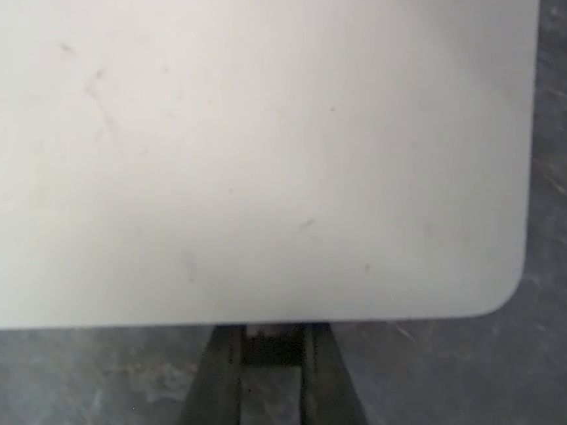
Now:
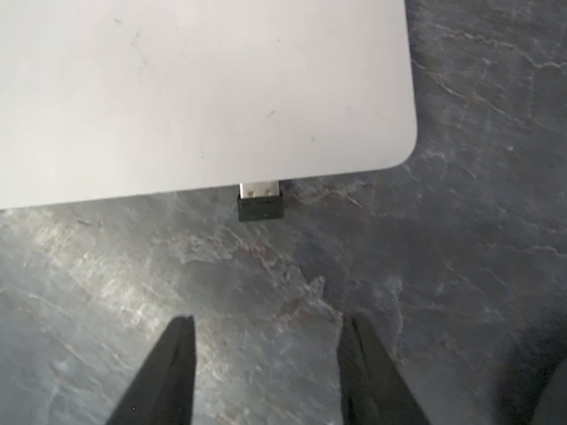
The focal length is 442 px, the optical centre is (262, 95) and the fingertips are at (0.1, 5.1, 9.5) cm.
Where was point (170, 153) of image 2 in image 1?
[139, 270]
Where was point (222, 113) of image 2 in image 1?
[229, 215]
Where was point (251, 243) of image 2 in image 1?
[252, 380]
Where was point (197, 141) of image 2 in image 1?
[185, 256]
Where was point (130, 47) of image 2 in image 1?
[84, 95]
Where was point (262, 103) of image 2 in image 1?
[294, 208]
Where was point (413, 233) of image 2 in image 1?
[479, 380]
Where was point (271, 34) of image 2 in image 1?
[319, 94]
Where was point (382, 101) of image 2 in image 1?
[480, 221]
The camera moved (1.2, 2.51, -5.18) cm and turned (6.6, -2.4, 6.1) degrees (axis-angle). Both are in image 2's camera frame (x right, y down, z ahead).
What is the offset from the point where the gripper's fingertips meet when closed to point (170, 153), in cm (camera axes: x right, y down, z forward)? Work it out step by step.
In image 1: (139, 270)
Lens distortion: small
With the camera's turn undone = (139, 270) rotated by (-6.6, 2.4, -6.1) degrees = (175, 342)
Disparity in y = 342 − 153 = 189 px
Pixels from centre = 342 − 95 = 247 px
Depth = (focal length × move down − pixels from centre × move ahead) ÷ disparity = (442 × 2.51 − 247 × (-5.18)) ÷ 189 = (1109.42 − (-1279.46)) ÷ 189 = 2388.88 ÷ 189 = 12.6 cm
Right of the camera ≈ -2.6 cm
Down from the camera ≈ 1.5 cm
Offset = (right, down, depth) − fingertips = (-2.6, 1.5, 12.6) − (0.1, 5.1, 9.5) = (-2.7, -3.6, 3.1) cm
Would the fingertips close on that exact spot? no
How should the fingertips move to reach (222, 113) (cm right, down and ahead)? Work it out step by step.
In image 1: (229, 215)
Lens distortion: small
With the camera's turn undone = (229, 215) rotated by (-6.6, 2.4, -6.1) degrees = (263, 273)
Disparity in y = 273 − 113 = 160 px
Pixels from centre = 273 − 95 = 178 px
Depth = (focal length × move down − pixels from centre × move ahead) ÷ disparity = (442 × 2.51 − 178 × (-5.18)) ÷ 160 = (1109.42 − (-922.04)) ÷ 160 = 2031.46 ÷ 160 = 12.7 cm
Right of the camera = (x − centre x) × depth ÷ focal length = (222 − 262) × 12.7 ÷ 442 = -1.1 cm
Down from the camera = (y − centre y) × depth ÷ focal length = (113 − 95) × 12.7 ÷ 442 = 0.5 cm
Offset = (right, down, depth) − fingertips = (-1.1, 0.5, 12.7) − (0.1, 5.1, 9.5) = (-1.2, -4.6, 3.2) cm
Would the fingertips close on that exact spot? no
